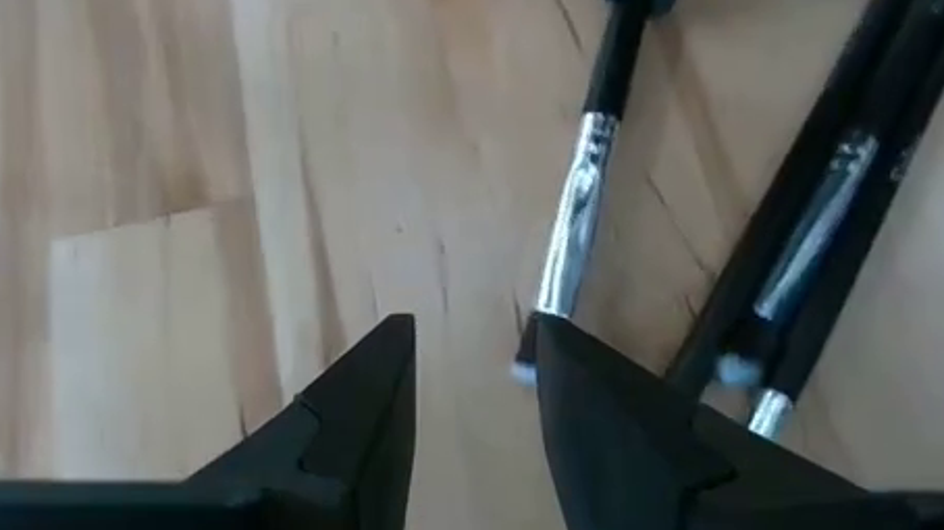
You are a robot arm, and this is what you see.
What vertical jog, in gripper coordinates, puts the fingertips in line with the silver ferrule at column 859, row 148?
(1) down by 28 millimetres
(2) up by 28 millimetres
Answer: 2
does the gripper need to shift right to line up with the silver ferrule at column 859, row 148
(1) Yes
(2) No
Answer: 1
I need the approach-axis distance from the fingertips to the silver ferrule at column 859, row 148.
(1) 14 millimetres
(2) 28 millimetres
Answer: 2
